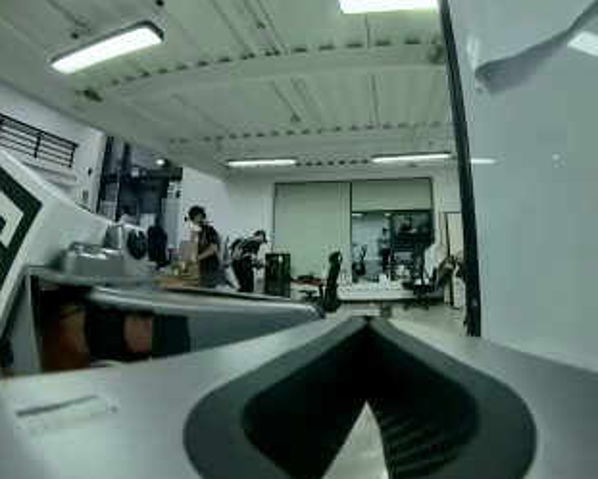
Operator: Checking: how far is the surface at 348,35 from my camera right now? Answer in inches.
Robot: Approx. 76.6 inches.
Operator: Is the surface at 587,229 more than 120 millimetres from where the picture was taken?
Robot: No.
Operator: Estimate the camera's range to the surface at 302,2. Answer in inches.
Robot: Approx. 64.6 inches.
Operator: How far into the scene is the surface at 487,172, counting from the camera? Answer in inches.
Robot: Approx. 5.8 inches.
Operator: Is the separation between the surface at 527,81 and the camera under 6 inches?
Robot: Yes.
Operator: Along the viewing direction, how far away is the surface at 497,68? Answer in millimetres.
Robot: Approx. 116 millimetres.
